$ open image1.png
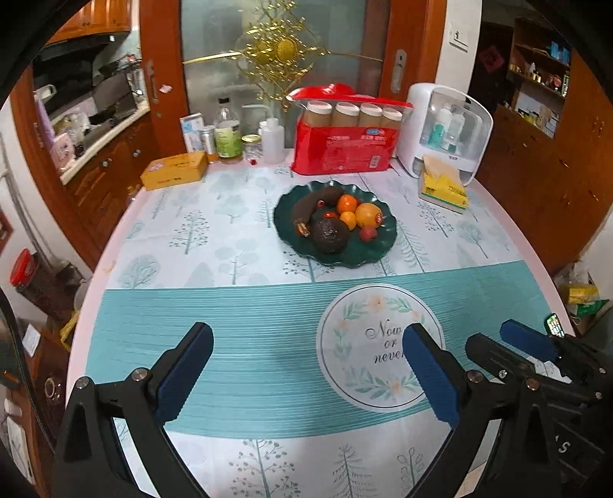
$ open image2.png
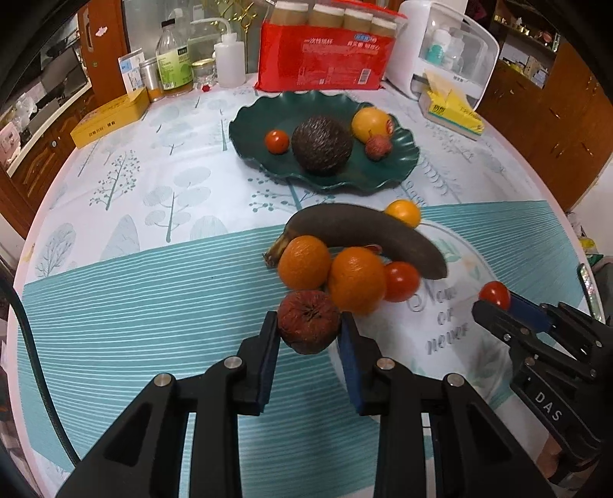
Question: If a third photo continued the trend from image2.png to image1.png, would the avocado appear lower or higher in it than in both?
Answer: lower

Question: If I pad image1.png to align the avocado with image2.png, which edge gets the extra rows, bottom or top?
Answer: bottom

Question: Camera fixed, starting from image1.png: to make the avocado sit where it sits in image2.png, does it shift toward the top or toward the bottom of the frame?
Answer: toward the top

